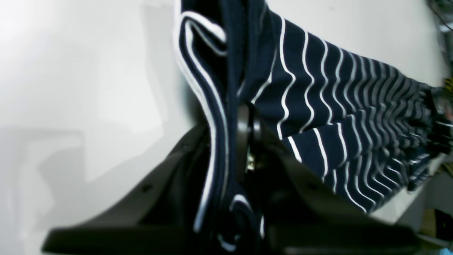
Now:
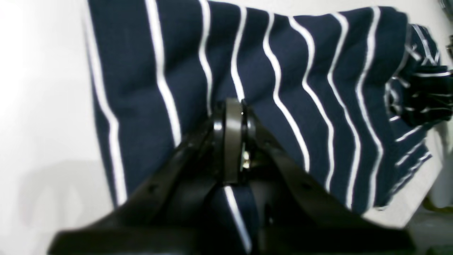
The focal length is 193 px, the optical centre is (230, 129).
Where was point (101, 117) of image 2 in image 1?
moved
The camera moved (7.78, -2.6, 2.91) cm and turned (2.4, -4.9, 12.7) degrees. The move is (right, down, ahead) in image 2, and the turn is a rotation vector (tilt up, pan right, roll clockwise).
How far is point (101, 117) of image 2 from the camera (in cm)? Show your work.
Match in image 1: it moved, so can't triangulate
Estimated depth ≈ 10.8 cm
